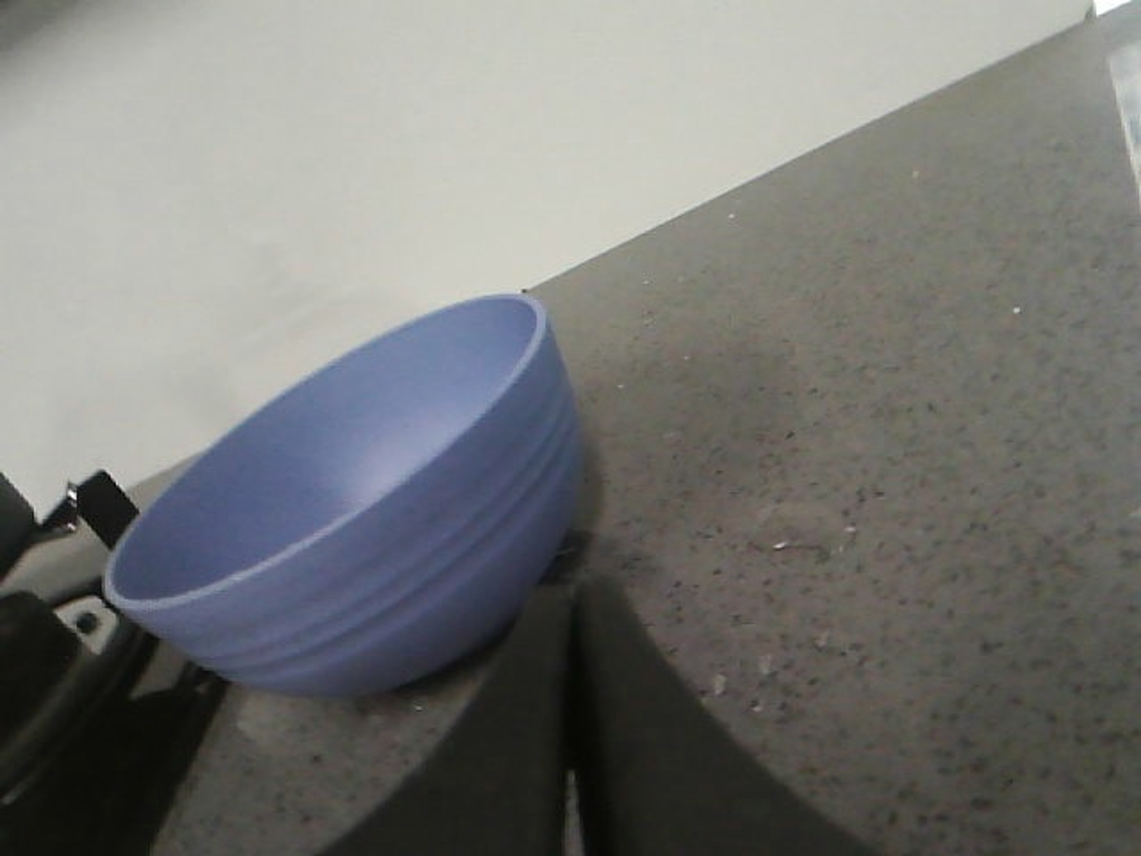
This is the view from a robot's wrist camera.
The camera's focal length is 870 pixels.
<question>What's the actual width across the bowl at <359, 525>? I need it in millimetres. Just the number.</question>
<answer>120</answer>
